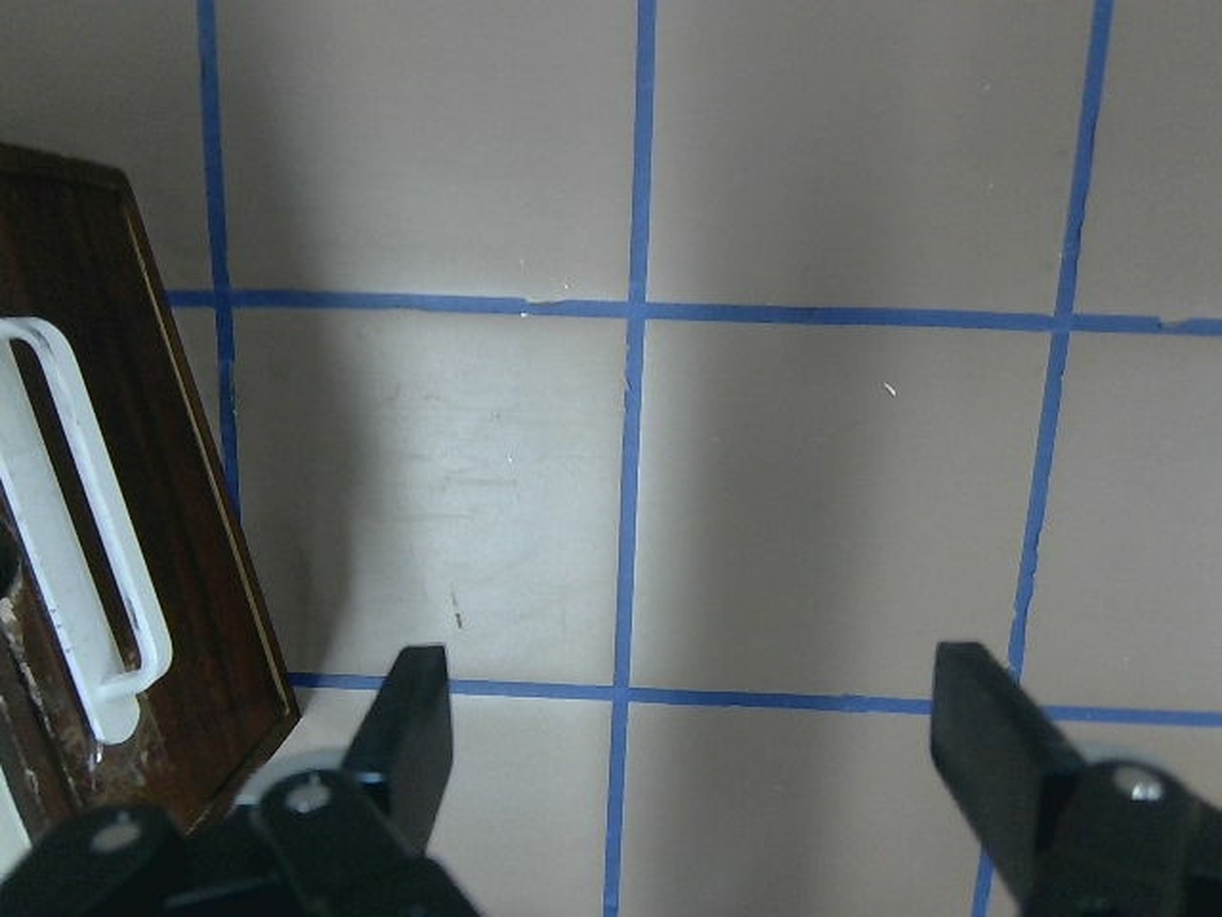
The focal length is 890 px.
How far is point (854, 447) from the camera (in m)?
0.51
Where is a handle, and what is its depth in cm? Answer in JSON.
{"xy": [107, 688], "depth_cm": 37.5}
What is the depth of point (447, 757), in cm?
14.2
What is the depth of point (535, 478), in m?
0.52
